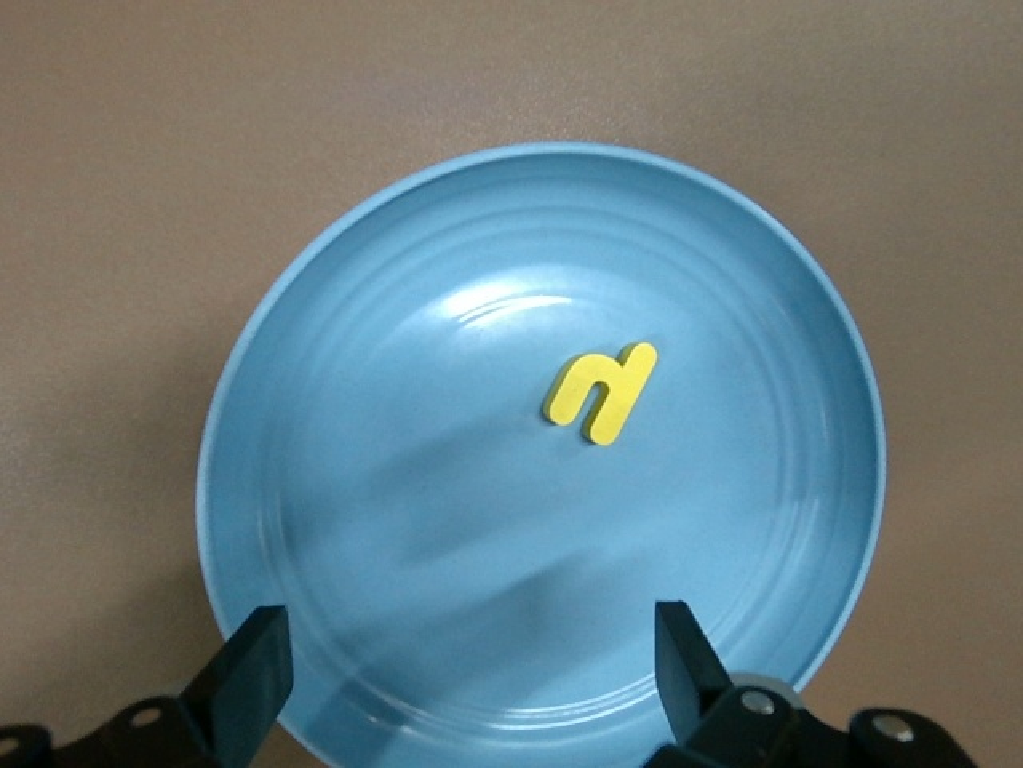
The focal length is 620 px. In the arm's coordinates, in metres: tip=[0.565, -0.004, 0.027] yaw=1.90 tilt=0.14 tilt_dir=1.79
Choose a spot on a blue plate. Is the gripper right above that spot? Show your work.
Blue plate: at (320, 480)
Going straight down, the gripper lands at: (466, 567)
Gap right in the picture ≈ -0.042 m
Gap up in the picture ≈ 0.030 m
Picture right, in the arm's axes = (cos(yaw), sin(yaw)) = (cos(1.90), sin(1.90)) = (-0.323, 0.946)
Picture up, in the arm's axes = (-sin(yaw), cos(yaw)) = (-0.946, -0.323)
Move = gap right × picture right + gap up × picture up = -0.042 × (-0.323, 0.946) + 0.030 × (-0.946, -0.323) = (-0.015, -0.049) m
New position = tip + move = (0.565, -0.004) + (-0.015, -0.049) = (0.550, -0.053) m
Length of the move = √((-0.015)² + (-0.049)²) = 0.051 m
Lined up (within 0.02 m)? 0.051 ≥ 0.02, so no
